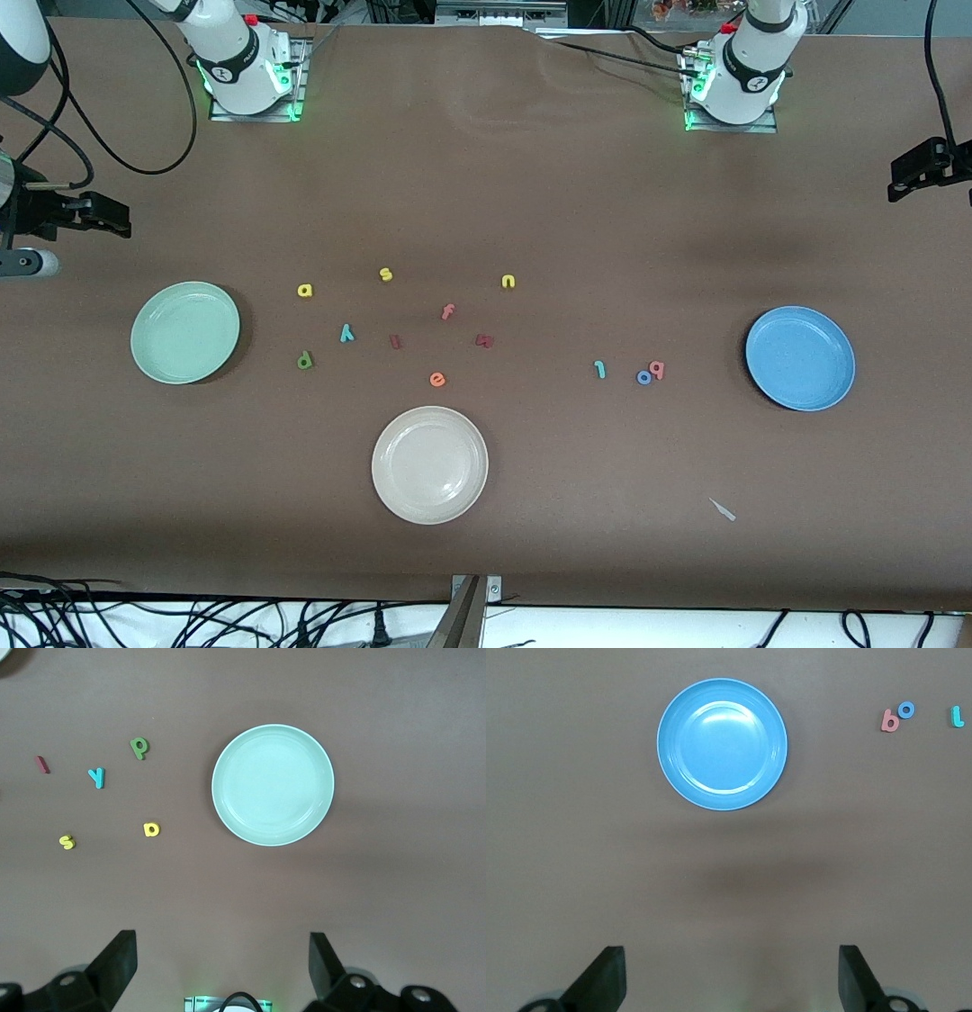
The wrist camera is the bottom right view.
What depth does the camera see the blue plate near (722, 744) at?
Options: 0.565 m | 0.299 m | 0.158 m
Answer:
0.565 m
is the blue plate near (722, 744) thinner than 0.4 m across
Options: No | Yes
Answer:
Yes
